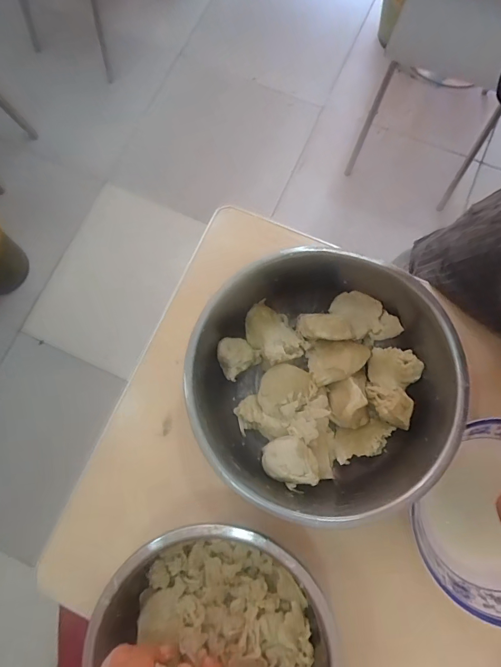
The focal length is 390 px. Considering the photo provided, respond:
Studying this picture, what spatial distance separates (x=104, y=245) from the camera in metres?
1.209

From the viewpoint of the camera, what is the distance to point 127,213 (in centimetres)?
124.5

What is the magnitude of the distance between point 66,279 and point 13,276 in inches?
5.54

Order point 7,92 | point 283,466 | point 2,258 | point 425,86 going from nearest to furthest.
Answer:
point 283,466 < point 2,258 < point 7,92 < point 425,86

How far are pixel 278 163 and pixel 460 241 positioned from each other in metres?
1.099

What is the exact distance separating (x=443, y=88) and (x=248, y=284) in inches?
61.46

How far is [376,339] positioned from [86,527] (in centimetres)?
41.9

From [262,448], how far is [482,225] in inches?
14.86

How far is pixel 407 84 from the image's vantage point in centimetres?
144.4

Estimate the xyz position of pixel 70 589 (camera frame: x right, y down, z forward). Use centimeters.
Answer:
(-21.0, 29.9, 45.2)

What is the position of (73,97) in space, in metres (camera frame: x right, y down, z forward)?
(-0.641, -0.858, 1.403)

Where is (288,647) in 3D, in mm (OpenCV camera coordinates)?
(38, 313, 385)

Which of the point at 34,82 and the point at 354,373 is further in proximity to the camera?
the point at 34,82

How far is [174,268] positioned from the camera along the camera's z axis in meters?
1.271

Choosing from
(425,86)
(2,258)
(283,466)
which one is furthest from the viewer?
(425,86)

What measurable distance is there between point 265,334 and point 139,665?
1.079 ft

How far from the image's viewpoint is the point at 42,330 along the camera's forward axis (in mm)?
1236

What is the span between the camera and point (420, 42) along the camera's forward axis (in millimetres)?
1062

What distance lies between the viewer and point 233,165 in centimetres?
141.5

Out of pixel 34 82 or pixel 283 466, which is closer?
pixel 283 466

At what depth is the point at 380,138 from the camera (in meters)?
1.412

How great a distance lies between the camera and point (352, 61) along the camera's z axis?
148.6cm

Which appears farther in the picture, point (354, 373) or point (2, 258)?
point (2, 258)
